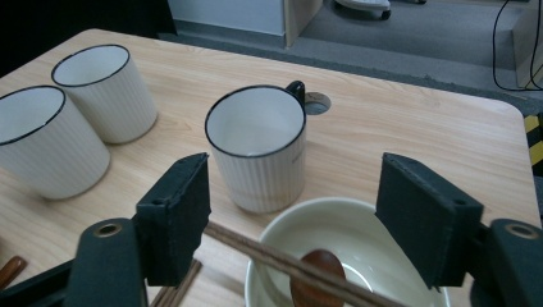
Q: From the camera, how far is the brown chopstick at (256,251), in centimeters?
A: Approx. 18.4 centimeters
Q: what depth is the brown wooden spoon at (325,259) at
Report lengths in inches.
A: Approx. 8.9 inches
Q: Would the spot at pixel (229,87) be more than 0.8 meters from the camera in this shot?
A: Nope
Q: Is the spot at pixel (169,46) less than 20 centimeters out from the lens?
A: Nope
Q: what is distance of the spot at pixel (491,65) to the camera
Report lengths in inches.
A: Approx. 53.1 inches
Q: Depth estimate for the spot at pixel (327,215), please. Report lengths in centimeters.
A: Approx. 21.3 centimeters
